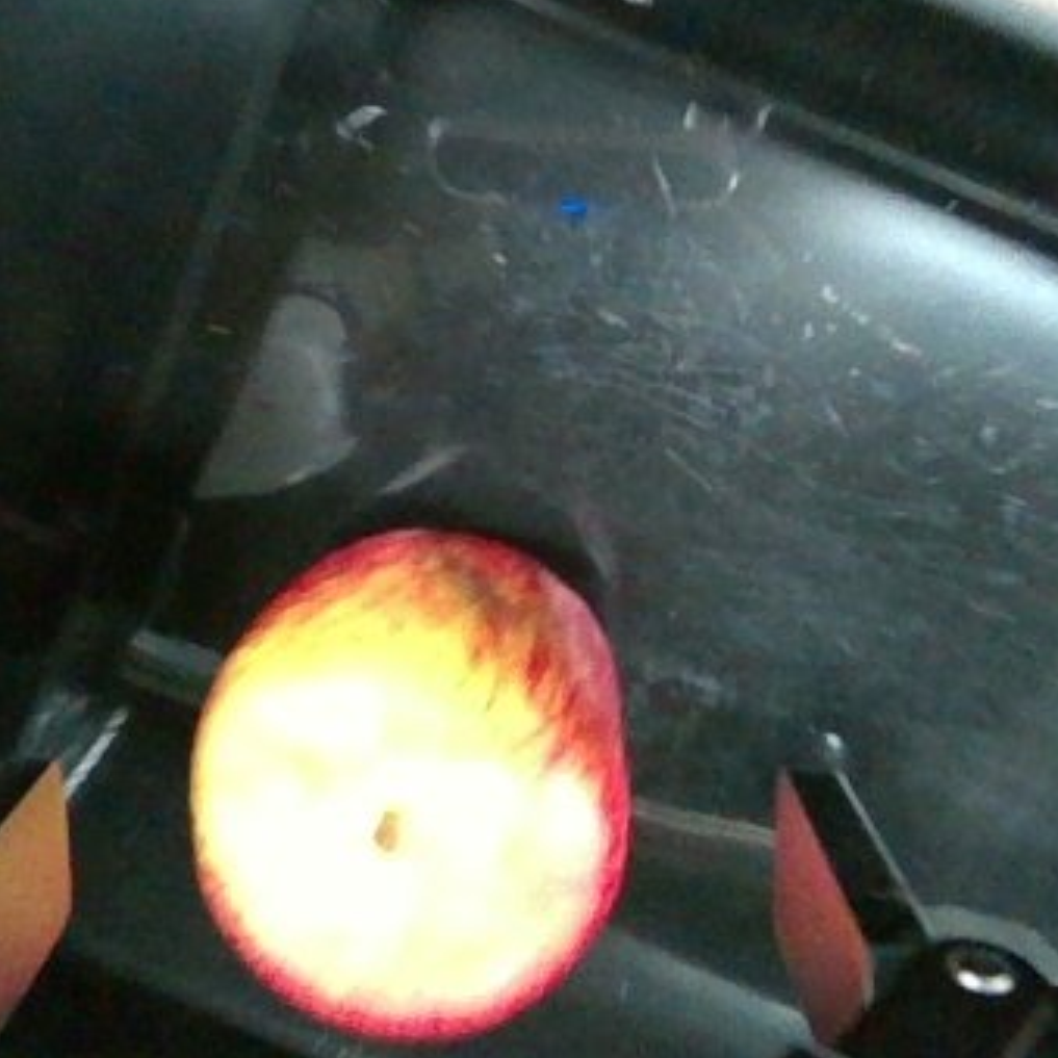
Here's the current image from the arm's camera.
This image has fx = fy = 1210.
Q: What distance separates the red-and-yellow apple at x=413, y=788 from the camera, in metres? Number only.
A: 0.174
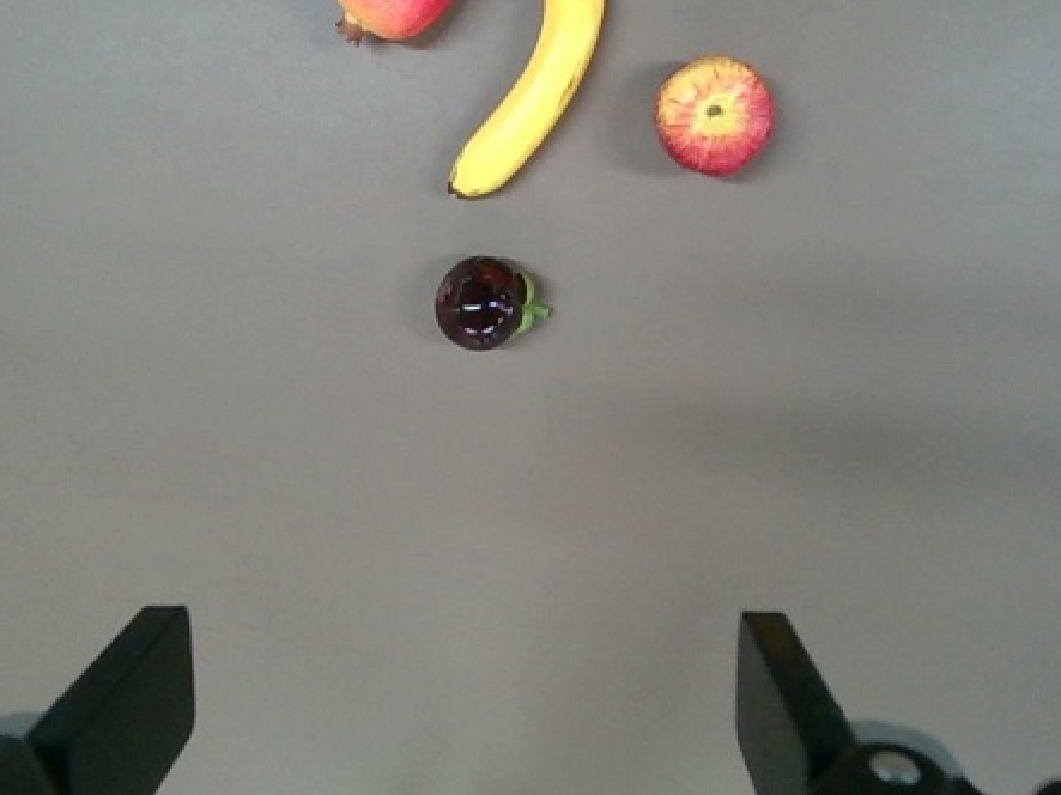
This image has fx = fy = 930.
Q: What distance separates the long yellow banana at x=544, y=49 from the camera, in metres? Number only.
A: 0.575
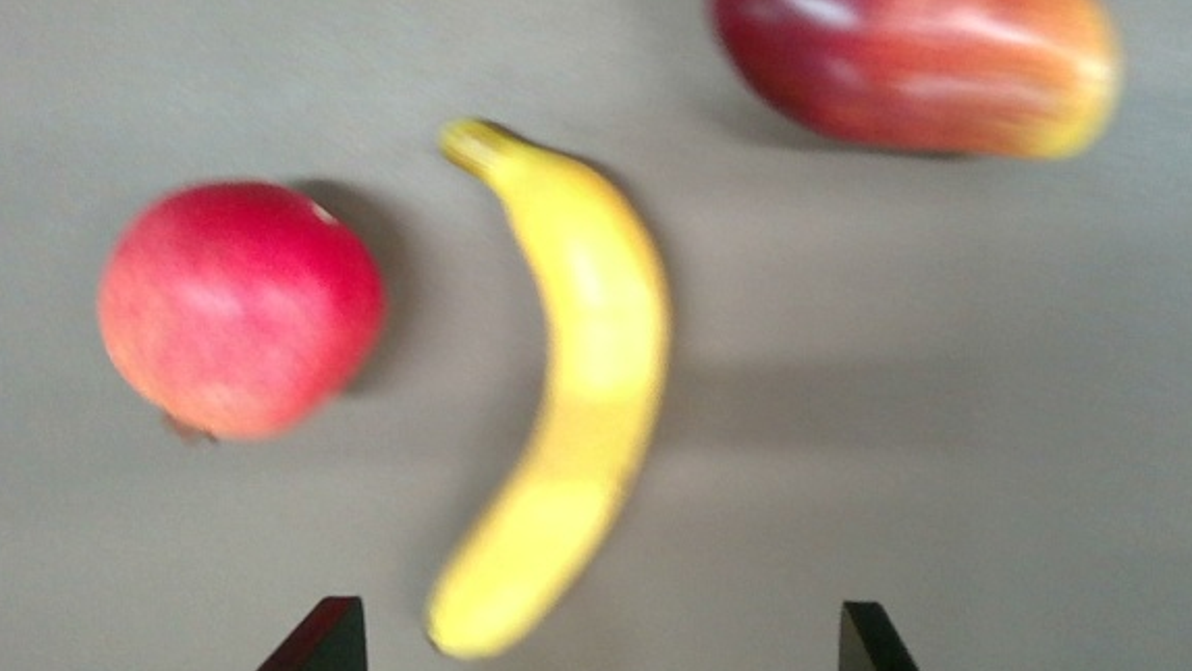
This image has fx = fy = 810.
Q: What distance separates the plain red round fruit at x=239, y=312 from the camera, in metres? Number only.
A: 0.224
